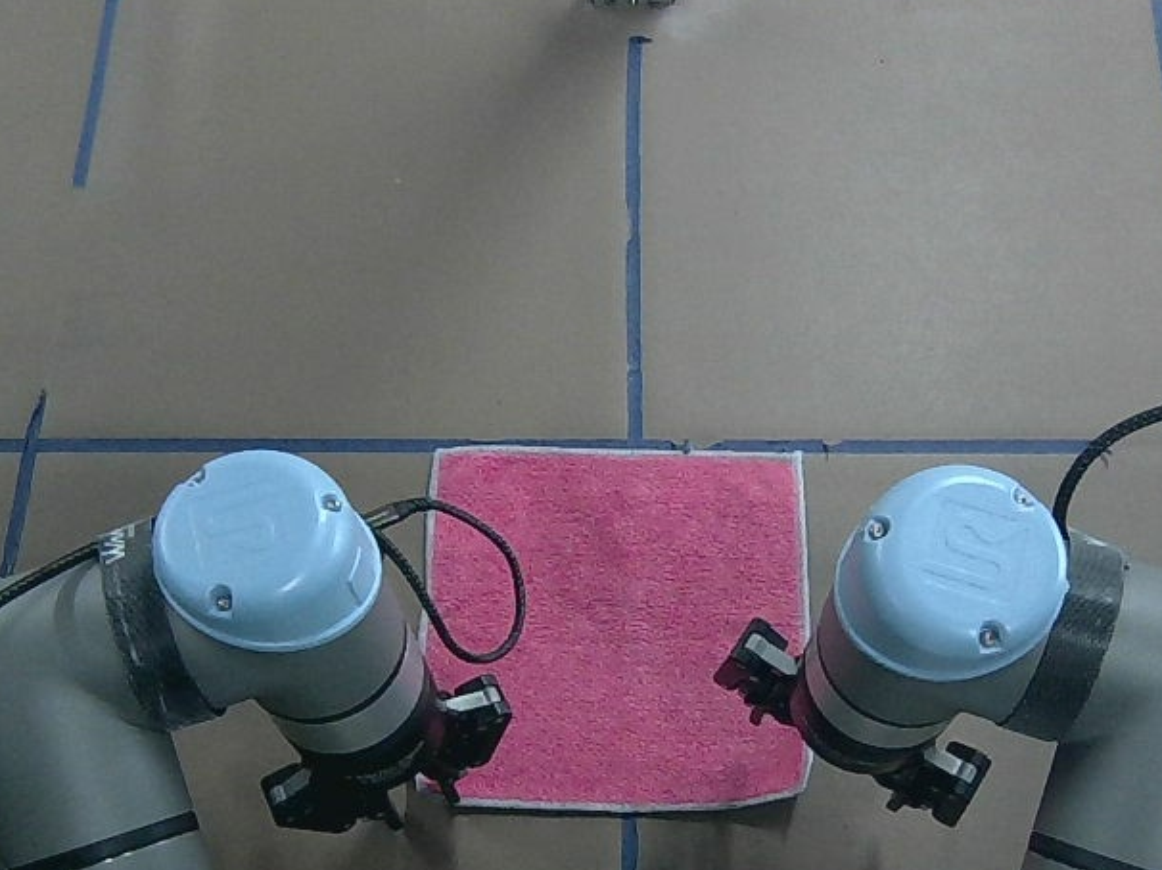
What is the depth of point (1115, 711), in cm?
48.8
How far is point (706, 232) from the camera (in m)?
0.959
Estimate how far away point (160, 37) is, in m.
1.008
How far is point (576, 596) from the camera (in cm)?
85.4
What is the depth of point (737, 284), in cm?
94.4
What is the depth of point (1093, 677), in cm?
48.5
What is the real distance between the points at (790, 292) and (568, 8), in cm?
29.9
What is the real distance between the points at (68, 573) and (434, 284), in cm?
48.1
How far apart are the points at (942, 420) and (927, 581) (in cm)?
46.2
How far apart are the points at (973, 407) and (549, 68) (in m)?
0.417
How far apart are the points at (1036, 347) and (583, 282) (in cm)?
31.8
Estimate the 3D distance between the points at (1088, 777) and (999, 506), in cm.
10.6
